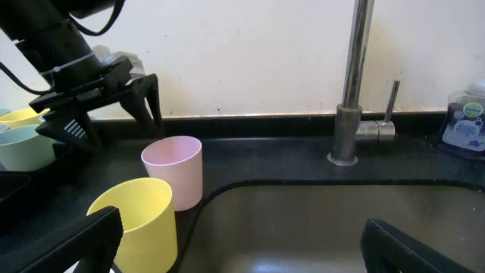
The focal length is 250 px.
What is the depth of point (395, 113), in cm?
48.7
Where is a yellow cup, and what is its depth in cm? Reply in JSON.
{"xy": [140, 196], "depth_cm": 26.9}
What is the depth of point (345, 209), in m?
0.401
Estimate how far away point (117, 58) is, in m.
0.315
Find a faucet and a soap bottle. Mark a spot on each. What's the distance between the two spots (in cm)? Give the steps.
Faucet: pixel (354, 130), depth ≈ 39.1 cm
Soap bottle: pixel (460, 139), depth ≈ 42.1 cm
Offset in the image plane ≈ 19.7 cm
Depth offset = 42.1 − 39.1 = 3.0 cm
Distance = √(offset in the image plane² + depth offset²) = √(19.7² + 3.0²) = 19.9 cm
